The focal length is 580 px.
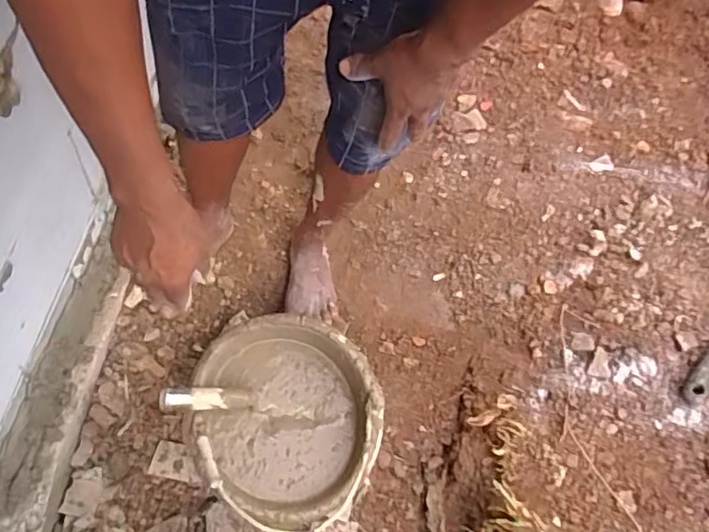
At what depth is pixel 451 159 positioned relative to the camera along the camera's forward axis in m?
1.125

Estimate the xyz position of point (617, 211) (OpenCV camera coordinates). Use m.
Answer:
(0.456, -0.094, 1.045)

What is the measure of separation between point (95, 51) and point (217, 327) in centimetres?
74.1

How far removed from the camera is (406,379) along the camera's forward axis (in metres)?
1.042

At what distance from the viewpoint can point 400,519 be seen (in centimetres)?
103.1

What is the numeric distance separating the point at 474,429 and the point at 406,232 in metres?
0.377

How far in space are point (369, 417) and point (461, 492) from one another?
24.3 centimetres

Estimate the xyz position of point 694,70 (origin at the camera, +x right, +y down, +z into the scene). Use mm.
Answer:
(664, -381, 1196)

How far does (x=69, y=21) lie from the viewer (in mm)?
363

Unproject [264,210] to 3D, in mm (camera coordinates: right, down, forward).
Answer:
(-179, -109, 1146)

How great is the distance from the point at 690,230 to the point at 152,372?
97.6 centimetres

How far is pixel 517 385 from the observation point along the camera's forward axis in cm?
93.8

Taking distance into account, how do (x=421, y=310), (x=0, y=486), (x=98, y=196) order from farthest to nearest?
(x=421, y=310)
(x=98, y=196)
(x=0, y=486)

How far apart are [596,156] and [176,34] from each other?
31.06 inches

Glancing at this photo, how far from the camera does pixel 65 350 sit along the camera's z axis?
36.78 inches

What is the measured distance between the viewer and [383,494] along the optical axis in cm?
103.5

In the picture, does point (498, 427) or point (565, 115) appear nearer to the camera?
point (498, 427)

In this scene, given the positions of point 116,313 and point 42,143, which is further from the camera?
point 116,313

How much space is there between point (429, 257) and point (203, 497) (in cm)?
59.7

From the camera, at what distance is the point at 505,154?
3.624ft

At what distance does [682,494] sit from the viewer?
857mm

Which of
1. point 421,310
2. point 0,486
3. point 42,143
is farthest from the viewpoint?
point 421,310

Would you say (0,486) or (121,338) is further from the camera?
(121,338)
